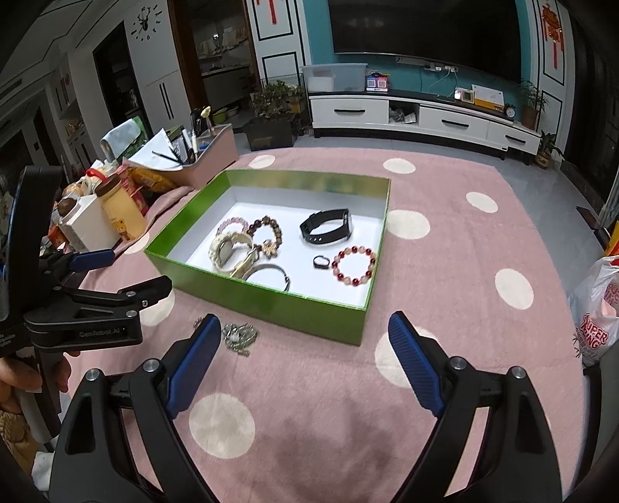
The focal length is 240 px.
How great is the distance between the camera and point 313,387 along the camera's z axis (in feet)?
0.653

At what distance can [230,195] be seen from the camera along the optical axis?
0.412 meters

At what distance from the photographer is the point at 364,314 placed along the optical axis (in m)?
0.173

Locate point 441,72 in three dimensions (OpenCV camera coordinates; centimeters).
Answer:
(112.5, -148.1, 131.8)

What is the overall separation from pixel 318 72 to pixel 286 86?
0.356 m

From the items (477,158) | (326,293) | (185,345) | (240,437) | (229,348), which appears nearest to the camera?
(185,345)

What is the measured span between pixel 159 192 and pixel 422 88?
6.851 ft

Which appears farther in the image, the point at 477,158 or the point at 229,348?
the point at 477,158

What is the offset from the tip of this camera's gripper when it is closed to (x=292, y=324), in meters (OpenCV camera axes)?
(-0.014, 0.037, 0.103)

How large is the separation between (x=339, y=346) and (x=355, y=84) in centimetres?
184.1

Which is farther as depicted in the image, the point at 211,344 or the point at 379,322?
the point at 379,322

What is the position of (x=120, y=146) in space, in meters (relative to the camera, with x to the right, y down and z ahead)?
(-0.532, -0.300, 0.478)

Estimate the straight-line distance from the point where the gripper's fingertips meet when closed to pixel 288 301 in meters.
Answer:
0.070

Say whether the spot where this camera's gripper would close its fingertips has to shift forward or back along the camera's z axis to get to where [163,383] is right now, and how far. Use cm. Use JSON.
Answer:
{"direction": "back", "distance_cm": 6.7}

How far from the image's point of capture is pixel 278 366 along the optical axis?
0.218m

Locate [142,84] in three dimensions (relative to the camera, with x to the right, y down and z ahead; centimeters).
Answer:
(-205.2, -209.1, 188.0)

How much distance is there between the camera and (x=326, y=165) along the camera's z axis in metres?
0.500

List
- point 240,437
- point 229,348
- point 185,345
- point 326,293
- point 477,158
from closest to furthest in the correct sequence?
point 185,345
point 240,437
point 229,348
point 326,293
point 477,158

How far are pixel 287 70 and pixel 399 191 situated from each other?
6.471 feet

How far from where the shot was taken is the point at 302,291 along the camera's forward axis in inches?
10.93

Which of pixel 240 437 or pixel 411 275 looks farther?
pixel 411 275

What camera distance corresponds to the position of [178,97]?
2.013 meters

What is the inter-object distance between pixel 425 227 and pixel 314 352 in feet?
0.803

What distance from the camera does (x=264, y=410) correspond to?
0.186m

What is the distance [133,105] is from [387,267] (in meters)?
4.785

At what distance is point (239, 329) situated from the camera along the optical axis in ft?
0.772

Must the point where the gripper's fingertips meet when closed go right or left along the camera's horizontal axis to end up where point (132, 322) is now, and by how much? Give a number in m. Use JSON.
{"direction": "left", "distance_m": 0.098}
